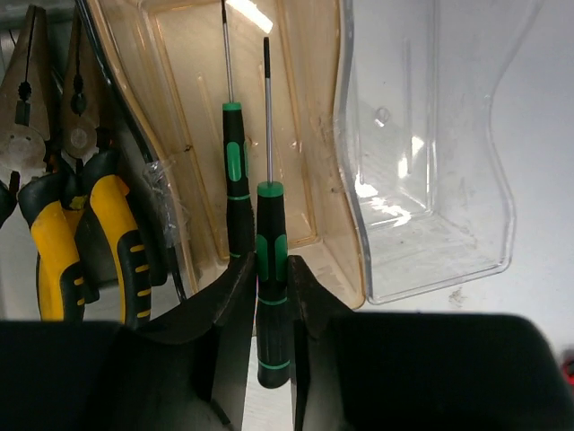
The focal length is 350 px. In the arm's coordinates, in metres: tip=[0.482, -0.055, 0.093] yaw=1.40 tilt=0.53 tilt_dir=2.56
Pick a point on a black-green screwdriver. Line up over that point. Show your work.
Black-green screwdriver: at (272, 319)
Going straight down, the gripper lands at: (270, 261)
Error right in the image ~ -0.002 m
Error up in the image ~ -0.019 m
Image right, in the arm's axes = (cos(yaw), sin(yaw)) = (cos(1.40), sin(1.40)) = (0.170, 0.985)
Image up, in the arm's axes = (-sin(yaw), cos(yaw)) = (-0.985, 0.170)
Move = error right * image right + error up * image up = -0.002 * (0.170, 0.985) + (-0.019) * (-0.985, 0.170) = (0.018, -0.005) m
Target = tip + move = (0.482, -0.055) + (0.018, -0.005) = (0.500, -0.060) m
Distance to move = sqrt(0.018**2 + (-0.005)**2) = 0.019 m
Lined up before moving (within 0.02 m)? 0.019 < 0.02, so yes
